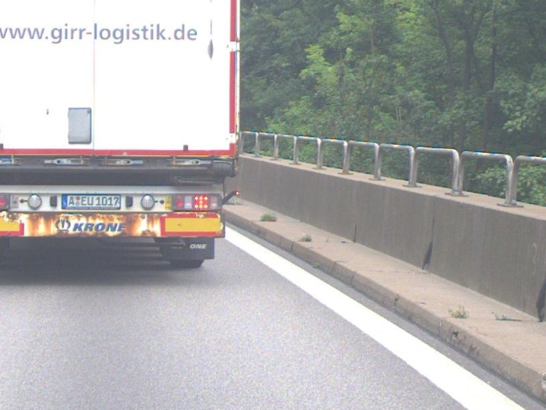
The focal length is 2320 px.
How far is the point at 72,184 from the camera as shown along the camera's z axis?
76.1ft

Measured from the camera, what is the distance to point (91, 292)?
20386 millimetres

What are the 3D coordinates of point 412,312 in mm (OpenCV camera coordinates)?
(1121, 857, 18741)

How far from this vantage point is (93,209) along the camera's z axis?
20.0m

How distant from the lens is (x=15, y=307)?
736 inches

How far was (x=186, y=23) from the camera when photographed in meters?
19.6

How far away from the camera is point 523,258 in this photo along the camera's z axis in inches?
694

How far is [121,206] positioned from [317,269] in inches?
163

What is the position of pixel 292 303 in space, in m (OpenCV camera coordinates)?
(0.17, 0.82, 19.49)

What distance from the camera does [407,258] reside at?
23334 mm

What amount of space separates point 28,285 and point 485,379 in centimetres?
804

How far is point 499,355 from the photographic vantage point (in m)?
14.5

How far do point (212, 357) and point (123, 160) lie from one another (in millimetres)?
4875

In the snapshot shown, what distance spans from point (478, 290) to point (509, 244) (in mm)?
1310

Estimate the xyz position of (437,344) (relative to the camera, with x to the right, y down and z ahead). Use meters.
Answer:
(1.12, 0.94, 15.89)

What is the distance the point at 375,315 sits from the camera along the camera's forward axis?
1833 cm
